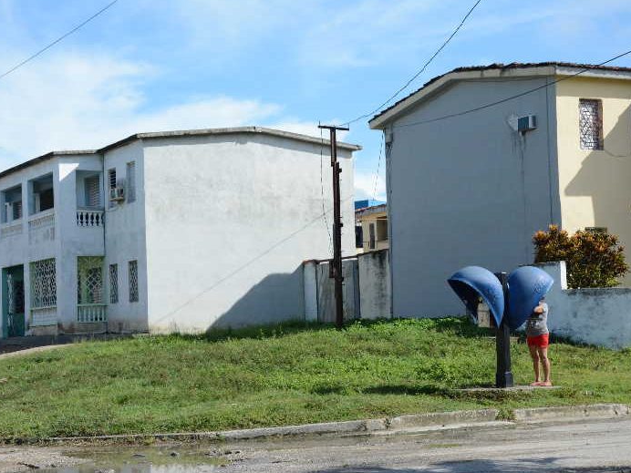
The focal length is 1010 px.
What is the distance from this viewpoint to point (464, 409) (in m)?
14.4

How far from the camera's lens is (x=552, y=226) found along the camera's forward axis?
22.6 meters

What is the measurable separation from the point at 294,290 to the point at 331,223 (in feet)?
9.20

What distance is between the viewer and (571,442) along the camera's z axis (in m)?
11.4

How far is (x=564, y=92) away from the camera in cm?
2516

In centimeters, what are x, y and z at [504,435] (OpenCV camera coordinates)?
(237, 249, 1260)

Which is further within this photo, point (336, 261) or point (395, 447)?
point (336, 261)

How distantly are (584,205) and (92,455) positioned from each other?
52.6 ft

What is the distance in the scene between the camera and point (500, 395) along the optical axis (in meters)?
15.3

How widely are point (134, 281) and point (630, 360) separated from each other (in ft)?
58.7

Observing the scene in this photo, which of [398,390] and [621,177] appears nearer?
[398,390]

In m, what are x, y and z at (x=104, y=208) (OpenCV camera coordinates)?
(-7.16, -0.96, 34.31)

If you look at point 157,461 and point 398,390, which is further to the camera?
point 398,390

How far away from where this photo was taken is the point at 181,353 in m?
21.8

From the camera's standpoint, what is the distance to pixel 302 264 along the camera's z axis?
3504 centimetres

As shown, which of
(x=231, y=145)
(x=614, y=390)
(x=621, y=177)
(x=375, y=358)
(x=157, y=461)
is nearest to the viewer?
(x=157, y=461)

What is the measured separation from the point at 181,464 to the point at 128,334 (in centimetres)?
2069

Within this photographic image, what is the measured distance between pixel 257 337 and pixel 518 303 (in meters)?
10.5

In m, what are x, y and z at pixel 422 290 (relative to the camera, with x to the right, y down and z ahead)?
(3.11, 1.56, 29.25)

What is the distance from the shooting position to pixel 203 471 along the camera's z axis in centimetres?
1050

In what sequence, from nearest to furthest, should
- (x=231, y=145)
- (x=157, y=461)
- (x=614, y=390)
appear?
(x=157, y=461) < (x=614, y=390) < (x=231, y=145)

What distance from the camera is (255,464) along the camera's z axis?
426 inches

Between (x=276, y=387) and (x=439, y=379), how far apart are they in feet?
9.04
